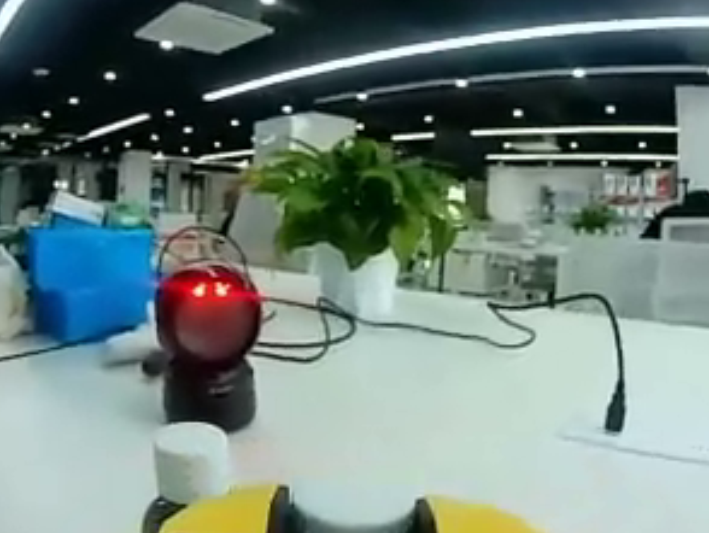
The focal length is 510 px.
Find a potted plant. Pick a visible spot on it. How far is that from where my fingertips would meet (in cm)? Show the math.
Where the fingertips would meet: pixel (414, 456), depth: about 12.8 cm
Potted plant: pixel (360, 203), depth: about 81.4 cm
Ahead = object depth - fingertip depth = 81.4 - 12.8 = 68.6 cm
Right of the fingertips: about -3.0 cm
Down from the fingertips: about -12.7 cm
Total distance = sqrt(ahead^2 + right^2 + down^2) = sqrt(68.6^2 + (-3.0)^2 + (-12.7)^2) = 69.8 cm
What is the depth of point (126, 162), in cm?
513.7
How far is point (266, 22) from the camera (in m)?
4.083
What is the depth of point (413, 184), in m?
0.818
